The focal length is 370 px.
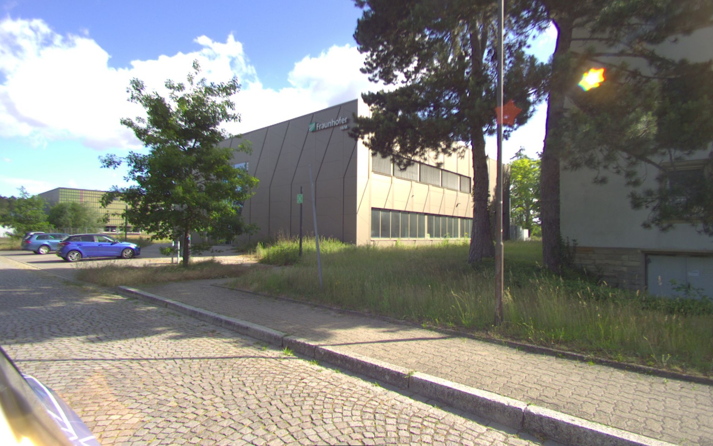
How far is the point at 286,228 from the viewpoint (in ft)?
94.3

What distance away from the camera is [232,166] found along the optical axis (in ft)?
50.1

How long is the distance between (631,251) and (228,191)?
1575cm

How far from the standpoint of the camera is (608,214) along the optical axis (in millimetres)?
15176

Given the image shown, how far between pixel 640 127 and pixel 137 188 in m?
13.2

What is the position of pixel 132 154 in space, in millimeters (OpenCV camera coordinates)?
(-7048, -2104, 11917)

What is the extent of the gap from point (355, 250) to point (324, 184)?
23.8 ft

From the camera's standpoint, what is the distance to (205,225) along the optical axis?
1314 cm

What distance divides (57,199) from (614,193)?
9753cm

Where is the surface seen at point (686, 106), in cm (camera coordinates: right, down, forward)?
(638, -212, 705)

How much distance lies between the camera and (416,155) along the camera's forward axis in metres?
10.8

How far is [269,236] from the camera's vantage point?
26.1 meters

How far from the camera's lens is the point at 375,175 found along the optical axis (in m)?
25.8

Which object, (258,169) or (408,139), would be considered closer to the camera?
(408,139)

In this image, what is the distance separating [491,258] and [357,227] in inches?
410

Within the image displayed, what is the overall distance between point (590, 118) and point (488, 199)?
6628 millimetres

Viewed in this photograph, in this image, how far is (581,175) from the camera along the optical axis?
15.8 meters

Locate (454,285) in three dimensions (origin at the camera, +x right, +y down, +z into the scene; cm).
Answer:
(230, 138, 827)

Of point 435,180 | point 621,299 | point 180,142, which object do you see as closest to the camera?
point 621,299

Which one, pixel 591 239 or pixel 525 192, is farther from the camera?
pixel 525 192

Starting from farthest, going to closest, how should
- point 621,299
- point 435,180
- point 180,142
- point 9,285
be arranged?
1. point 435,180
2. point 180,142
3. point 9,285
4. point 621,299

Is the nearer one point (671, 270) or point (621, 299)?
point (621, 299)

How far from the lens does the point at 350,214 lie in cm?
2446
